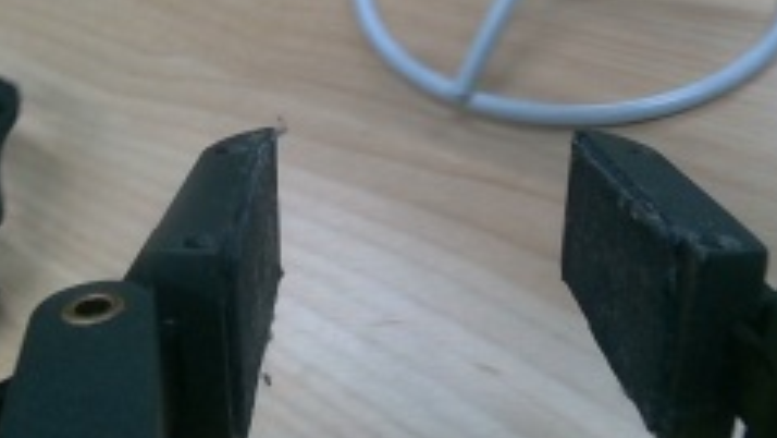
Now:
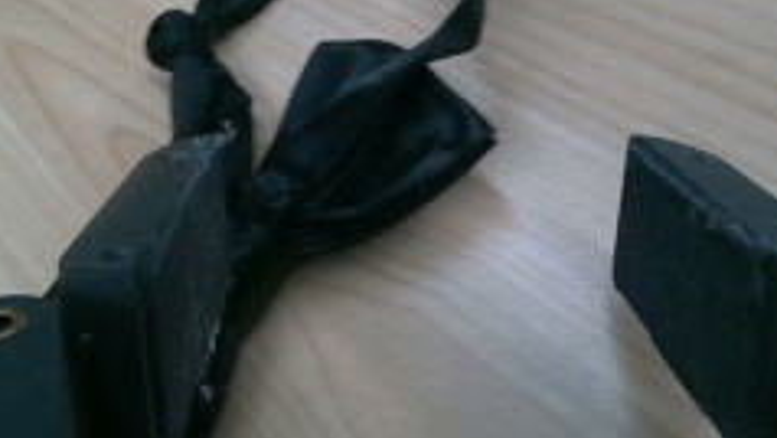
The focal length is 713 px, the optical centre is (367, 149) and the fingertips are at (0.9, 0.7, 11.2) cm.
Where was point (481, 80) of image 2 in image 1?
[27, 242]
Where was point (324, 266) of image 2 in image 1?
out of view
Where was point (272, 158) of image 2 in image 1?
out of view
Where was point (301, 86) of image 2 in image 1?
out of view
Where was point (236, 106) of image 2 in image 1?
out of view
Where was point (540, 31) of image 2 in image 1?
[73, 201]
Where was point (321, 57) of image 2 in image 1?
out of view
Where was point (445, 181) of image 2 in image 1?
out of view
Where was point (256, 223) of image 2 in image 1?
out of view
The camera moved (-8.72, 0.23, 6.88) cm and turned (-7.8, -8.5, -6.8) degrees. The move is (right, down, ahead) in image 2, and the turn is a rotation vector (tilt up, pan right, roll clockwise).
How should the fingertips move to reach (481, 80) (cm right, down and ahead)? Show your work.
In image 1: (27, 242)
Lens distortion: small
Corrected for the turn = (27, 242) rotated by (7.8, 8.5, 6.8) degrees = (148, 110)
Parallax in x = 148 - 481 = -333 px
Pixels from centre = 148 - 367 = -219 px
Depth = (focal length * move right - pixels from centre * move ahead) / parallax = (713 * (-8.72) - (-219) * 6.88) / (-333) = (-6217.36 - (-1506.72)) / (-333) = -4710.64 / (-333) = 14.1 cm
Right of the camera = (x - centre x) * depth / focal length = (481 - 367) * 14.1 / 713 = 2.3 cm
Down from the camera = (y - centre y) * depth / focal length = (80 - 149) * 14.1 / 713 = -1.4 cm
Offset = (right, down, depth) - fingertips = (2.3, -1.4, 14.1) - (0.9, 0.7, 11.2) = (1.4, -2.1, 2.9) cm
Would the fingertips close on that exact spot? no
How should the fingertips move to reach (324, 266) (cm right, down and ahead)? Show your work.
In image 1: out of view, so can't triangulate
Depth: about 12.7 cm
Right of the camera = (x - centre x) * depth / focal length = (324 - 367) * 12.7 / 713 = -0.8 cm
Down from the camera = (y - centre y) * depth / focal length = (266 - 149) * 12.7 / 713 = 2.1 cm
Offset = (right, down, depth) - fingertips = (-0.8, 2.1, 12.7) - (0.9, 0.7, 11.2) = (-1.7, 1.4, 1.5) cm
Would the fingertips close on that exact spot? no
